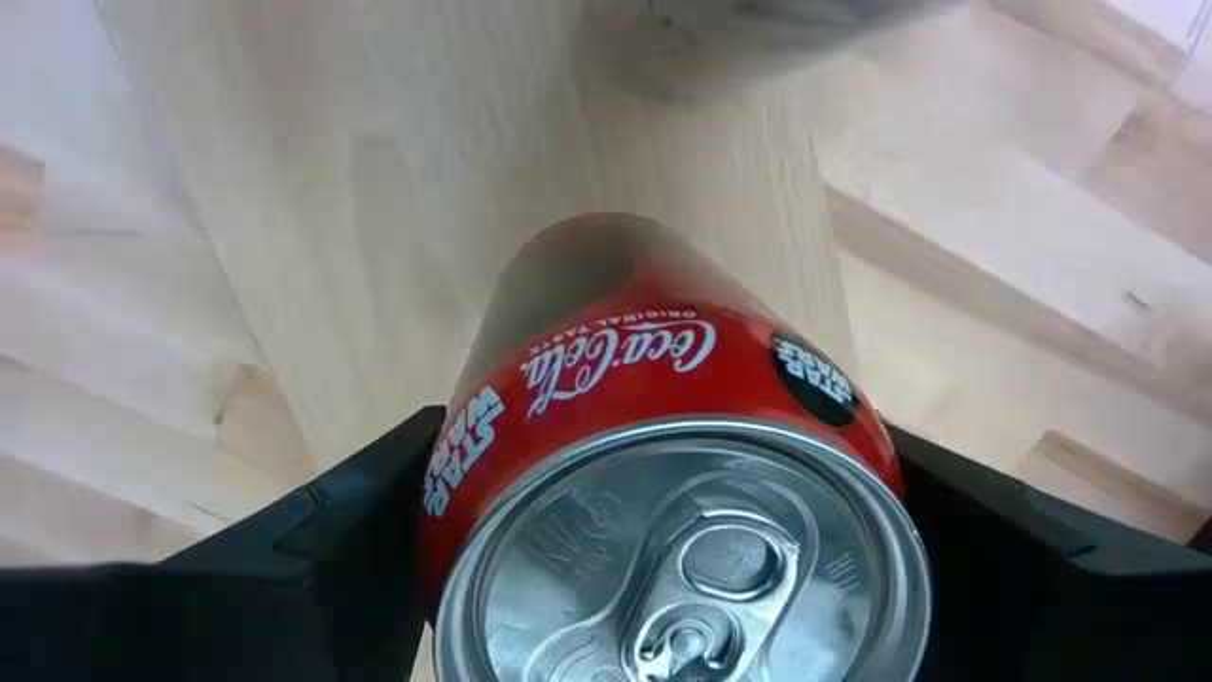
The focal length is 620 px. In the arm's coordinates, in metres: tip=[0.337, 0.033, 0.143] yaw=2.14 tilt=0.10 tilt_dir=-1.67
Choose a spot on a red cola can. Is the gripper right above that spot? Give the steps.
Red cola can: at (671, 538)
Going straight down, the gripper lands at: (662, 442)
Error right in the image: about 0.000 m
Error up in the image: about 0.011 m (as if seen from straight overhead; perspective puts the point's pixel below the landing spot)
Image right, in the arm's axes = (cos(yaw), sin(yaw)) = (cos(2.14), sin(2.14)) = (-0.539, 0.842)
Image up, in the arm's axes = (-sin(yaw), cos(yaw)) = (-0.842, -0.539)
Move = error right * image right + error up * image up = 0.000 * (-0.539, 0.842) + 0.011 * (-0.842, -0.539) = (-0.009, -0.006) m
New position = tip + move = (0.337, 0.033) + (-0.009, -0.006) = (0.328, 0.027) m
Distance to move = sqrt((-0.009)^2 + (-0.006)^2) = 0.011 m
Lined up (within 0.02 m)? 0.011 < 0.02, so yes
